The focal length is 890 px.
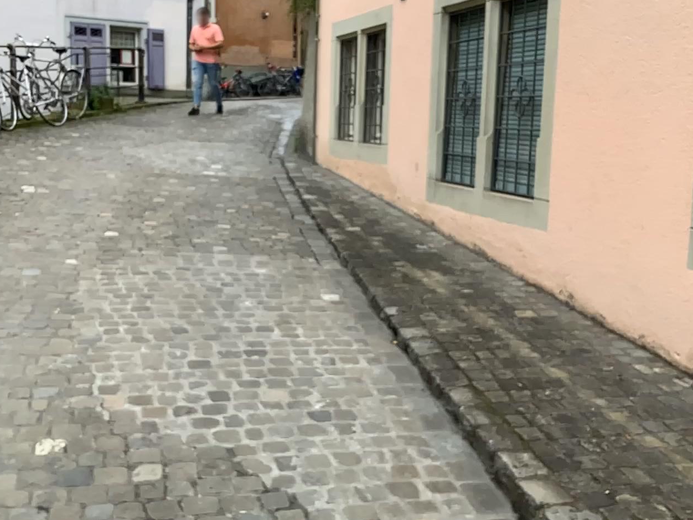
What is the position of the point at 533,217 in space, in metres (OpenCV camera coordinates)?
(0.98, -0.22, 4.71)

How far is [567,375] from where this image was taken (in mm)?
3538

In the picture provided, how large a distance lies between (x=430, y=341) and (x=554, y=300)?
3.04ft

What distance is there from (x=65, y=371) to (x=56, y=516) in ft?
3.30

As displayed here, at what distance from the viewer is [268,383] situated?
3.45m

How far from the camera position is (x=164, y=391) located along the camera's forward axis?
3.29 metres

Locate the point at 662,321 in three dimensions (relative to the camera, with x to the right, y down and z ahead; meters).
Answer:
(1.28, 0.25, 3.68)

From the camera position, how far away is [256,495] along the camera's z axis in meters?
2.67

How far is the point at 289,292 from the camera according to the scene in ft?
15.2

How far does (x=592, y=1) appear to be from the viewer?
4.07 metres

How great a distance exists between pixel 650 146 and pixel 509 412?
1.32m

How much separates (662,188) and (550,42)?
3.76ft

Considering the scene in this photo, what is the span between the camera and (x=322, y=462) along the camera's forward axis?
289cm

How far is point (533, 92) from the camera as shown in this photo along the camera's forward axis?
4.74m

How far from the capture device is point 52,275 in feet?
15.0

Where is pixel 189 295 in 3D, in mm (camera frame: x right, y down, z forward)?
(-782, 180, 4437)
